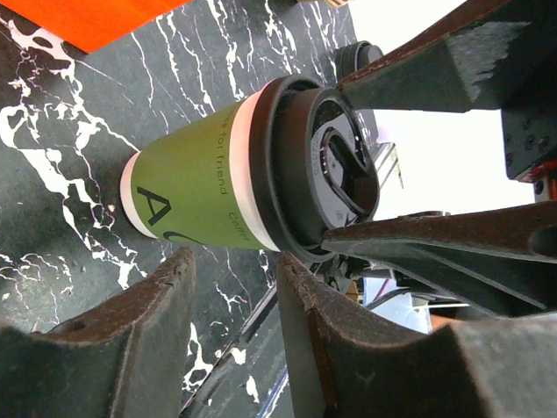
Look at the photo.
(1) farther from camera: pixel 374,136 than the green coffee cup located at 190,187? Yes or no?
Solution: Yes.
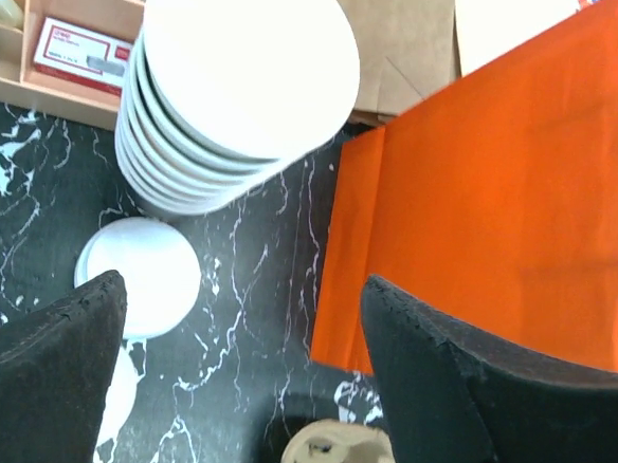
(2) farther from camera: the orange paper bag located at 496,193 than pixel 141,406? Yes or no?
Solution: No.
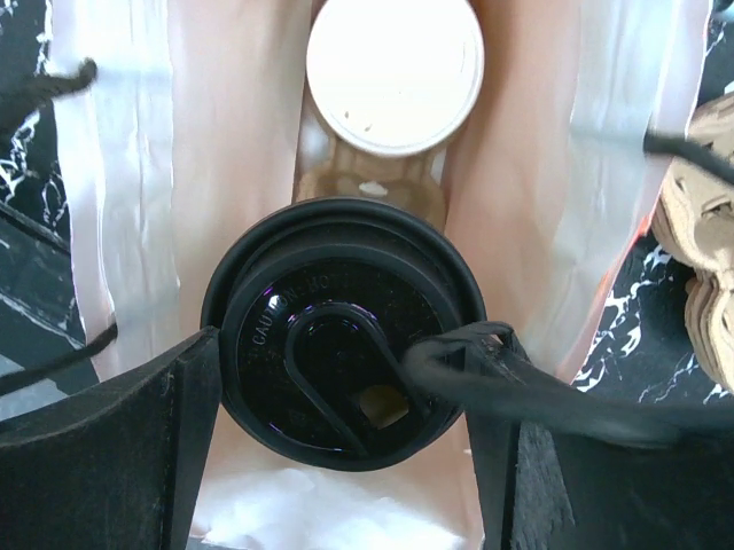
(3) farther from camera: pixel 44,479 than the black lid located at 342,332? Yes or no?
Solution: No.
